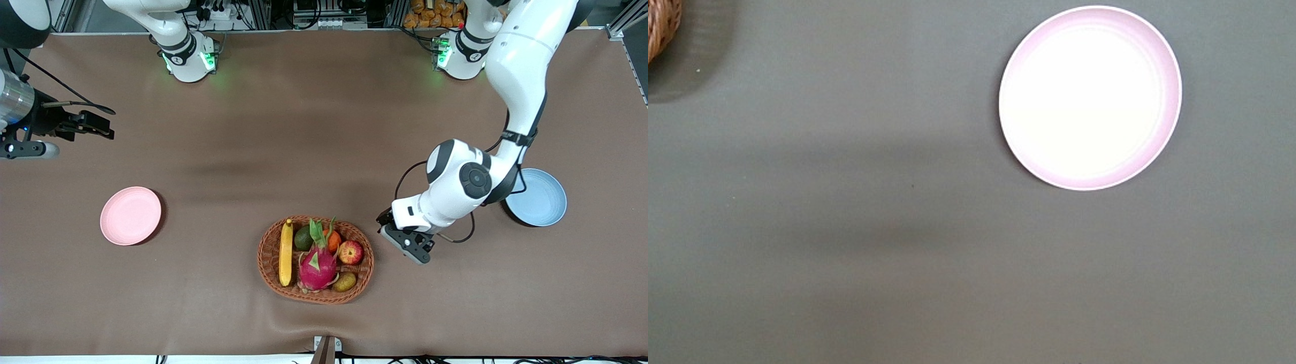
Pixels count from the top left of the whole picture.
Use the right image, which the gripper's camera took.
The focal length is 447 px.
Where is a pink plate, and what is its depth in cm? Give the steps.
Position in the image: (1091, 97)
Opposite edges: (1089, 6), (1089, 190)
Apparent span = 190 - 6 = 184 px
Actual span ~ 19.8 cm
Depth = focal length * actual span / apparent span = 447 * 19.8 / 184 = 48.1 cm
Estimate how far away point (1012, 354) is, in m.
0.597
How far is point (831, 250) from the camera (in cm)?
57.4
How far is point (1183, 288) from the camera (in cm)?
55.6
